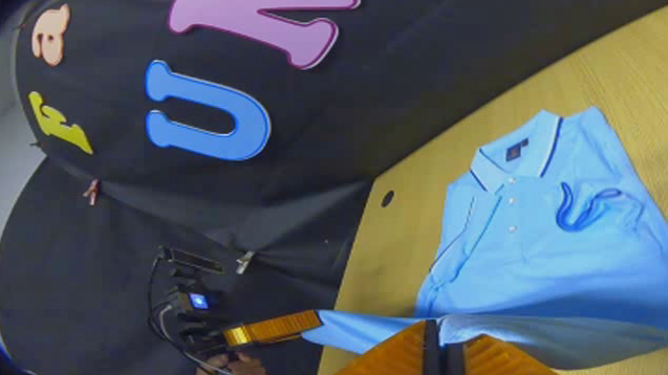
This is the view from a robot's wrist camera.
What's farther from the viewpoint: point <388, 36> or the shirt at <553, 246>?
Point <388, 36>.
In this picture, how far from the camera is point <486, 369>, in meters? Roughly is fine.
0.09 metres.
Of point <323, 158> and point <260, 50>, which lies nearer to the camera?
Point <260, 50>.
